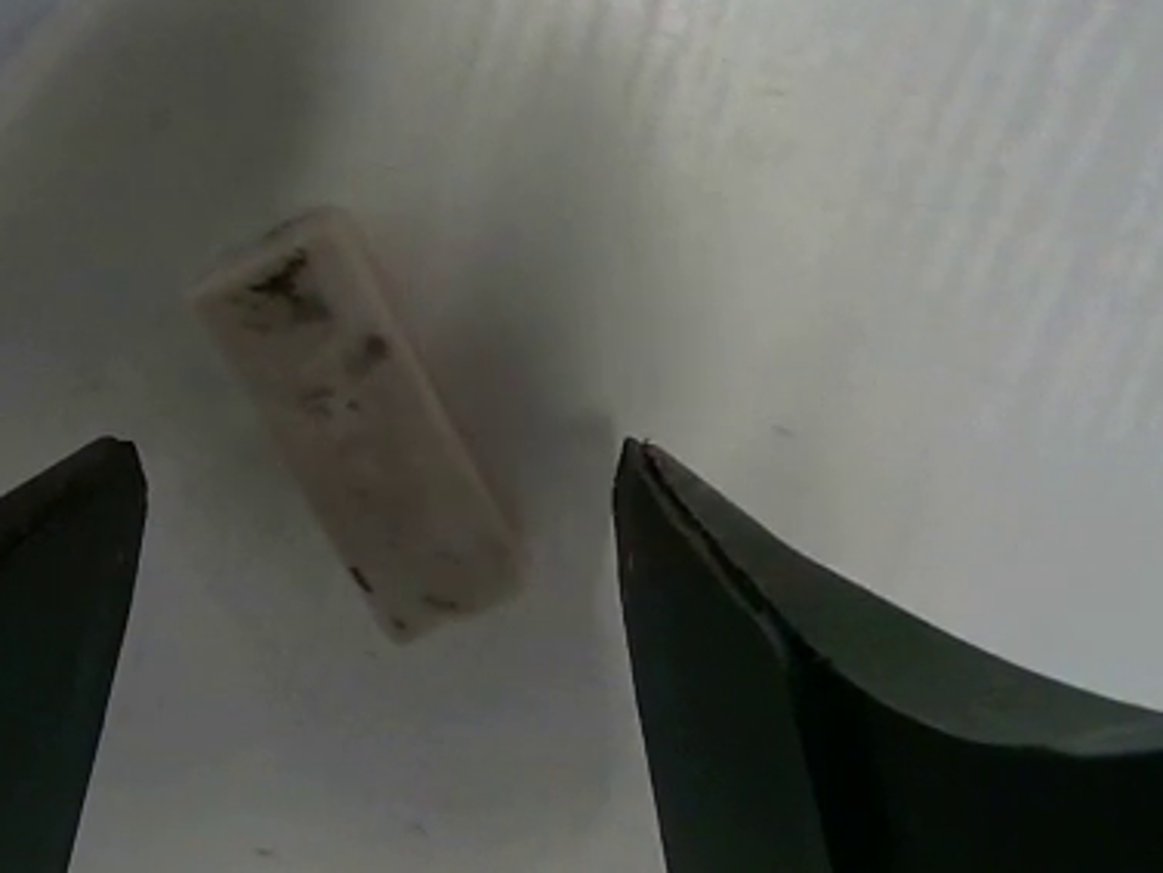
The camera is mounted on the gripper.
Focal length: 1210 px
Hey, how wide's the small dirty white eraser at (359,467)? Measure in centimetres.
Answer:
about 2.0 centimetres
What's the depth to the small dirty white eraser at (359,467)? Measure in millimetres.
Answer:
about 146 millimetres
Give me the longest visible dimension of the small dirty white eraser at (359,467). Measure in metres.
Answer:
about 0.054 metres
